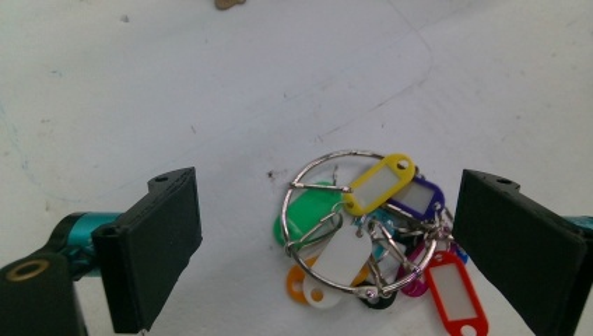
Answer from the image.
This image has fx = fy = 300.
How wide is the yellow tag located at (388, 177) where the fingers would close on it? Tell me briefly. Just about 19 mm.
